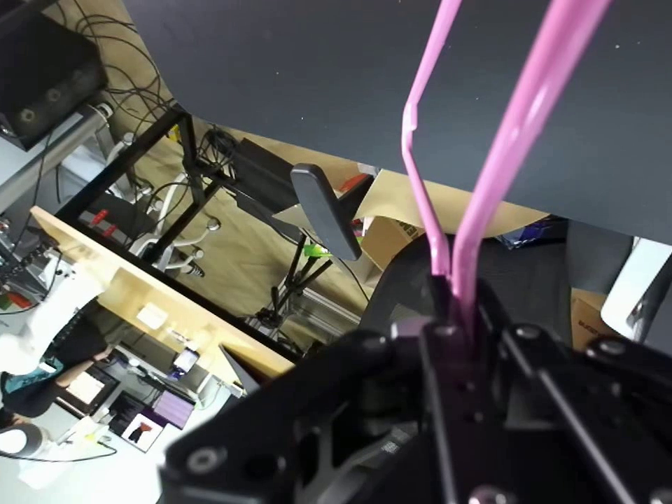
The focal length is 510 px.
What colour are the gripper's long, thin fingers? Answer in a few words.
Bright pink
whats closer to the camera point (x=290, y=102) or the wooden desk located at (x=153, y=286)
Point (x=290, y=102) is closer to the camera.
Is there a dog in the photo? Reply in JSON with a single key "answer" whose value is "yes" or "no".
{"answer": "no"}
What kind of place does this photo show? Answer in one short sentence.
It shows a cluttered indoor workspace with tables, cables and equipment.
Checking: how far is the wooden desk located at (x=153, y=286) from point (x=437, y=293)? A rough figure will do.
It comes to 63 inches.
